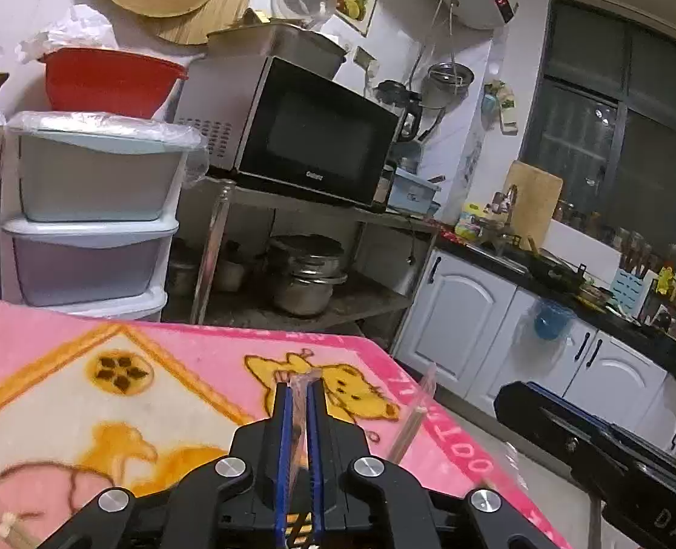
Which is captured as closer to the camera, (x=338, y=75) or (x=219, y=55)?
(x=219, y=55)

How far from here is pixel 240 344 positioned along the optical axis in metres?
0.57

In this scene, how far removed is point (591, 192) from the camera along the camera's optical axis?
6.012 feet

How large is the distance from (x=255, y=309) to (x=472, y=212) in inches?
60.06

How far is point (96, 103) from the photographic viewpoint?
0.49 metres

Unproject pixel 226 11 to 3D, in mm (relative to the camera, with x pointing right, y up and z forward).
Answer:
(-282, 755, 829)

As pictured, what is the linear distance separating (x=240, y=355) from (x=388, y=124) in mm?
683

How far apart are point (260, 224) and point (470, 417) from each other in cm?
129.4

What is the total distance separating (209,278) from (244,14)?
2.048 ft

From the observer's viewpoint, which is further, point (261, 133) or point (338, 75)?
point (338, 75)

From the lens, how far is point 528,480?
1279 mm

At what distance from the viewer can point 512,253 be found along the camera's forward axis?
1.81 meters

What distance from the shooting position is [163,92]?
58.3 cm

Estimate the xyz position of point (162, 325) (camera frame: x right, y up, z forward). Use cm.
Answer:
(-27.6, -7.8, 54.0)

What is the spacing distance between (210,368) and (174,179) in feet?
1.24

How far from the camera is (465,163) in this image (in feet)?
6.33

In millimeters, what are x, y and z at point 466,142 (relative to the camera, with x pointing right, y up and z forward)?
(708, 720, 1864)

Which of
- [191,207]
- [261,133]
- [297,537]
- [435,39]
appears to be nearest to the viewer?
[297,537]

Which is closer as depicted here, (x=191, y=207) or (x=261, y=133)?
(x=261, y=133)

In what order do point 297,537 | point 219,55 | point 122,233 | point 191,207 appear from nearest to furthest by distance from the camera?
point 297,537 < point 122,233 < point 219,55 < point 191,207

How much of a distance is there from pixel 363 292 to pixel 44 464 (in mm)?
1423

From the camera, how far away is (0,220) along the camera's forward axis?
41.5 centimetres

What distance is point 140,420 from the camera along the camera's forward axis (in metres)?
0.34
